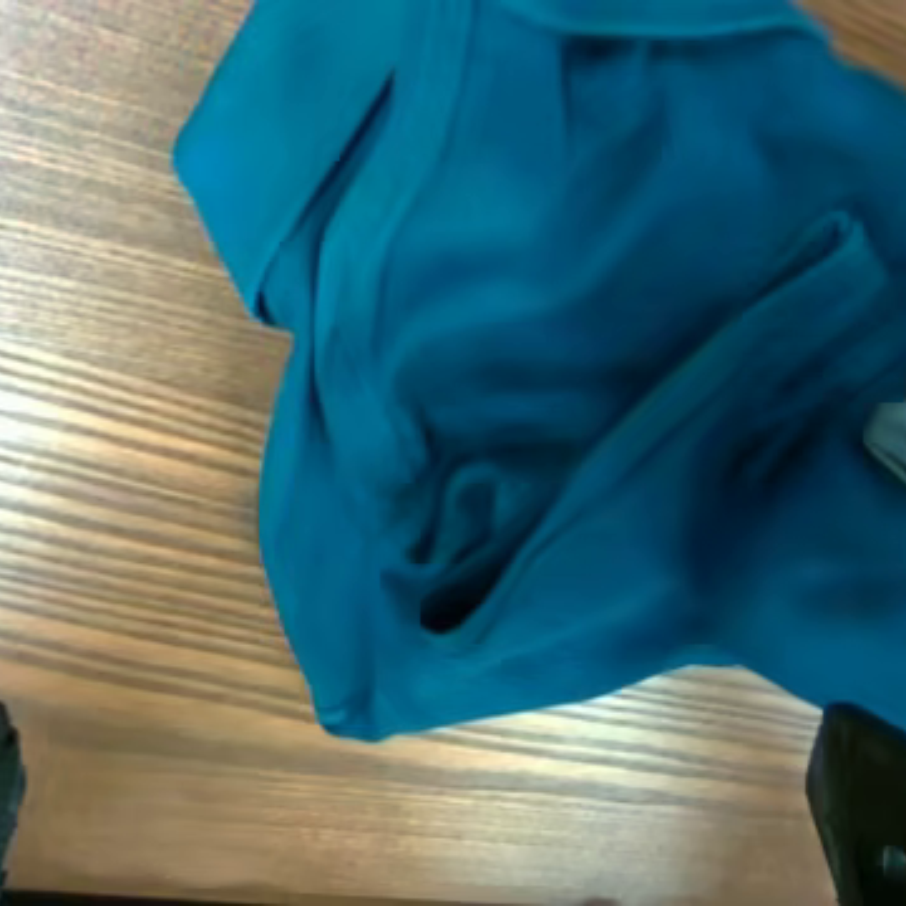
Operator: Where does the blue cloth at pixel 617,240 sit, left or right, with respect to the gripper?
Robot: Right.
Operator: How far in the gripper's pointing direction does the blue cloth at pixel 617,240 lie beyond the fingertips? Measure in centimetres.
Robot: Something like 13.6 cm.
